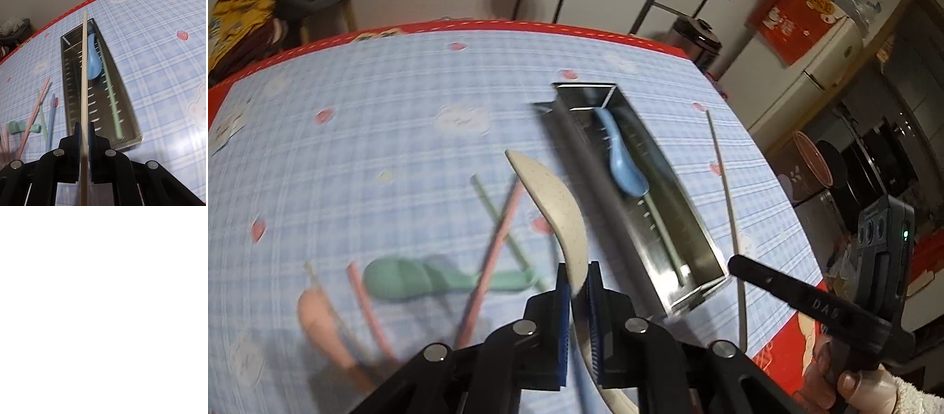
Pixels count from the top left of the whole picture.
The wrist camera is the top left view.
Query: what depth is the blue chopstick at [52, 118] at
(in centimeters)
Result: Around 26.2 cm.
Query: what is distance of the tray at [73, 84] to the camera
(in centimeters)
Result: Around 23.1 cm.
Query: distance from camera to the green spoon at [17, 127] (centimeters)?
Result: Around 28.1 cm.
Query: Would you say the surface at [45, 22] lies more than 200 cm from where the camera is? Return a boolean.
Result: False
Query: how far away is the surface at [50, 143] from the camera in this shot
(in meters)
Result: Around 0.240 m.
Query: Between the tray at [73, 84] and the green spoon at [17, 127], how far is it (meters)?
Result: Around 0.186 m.
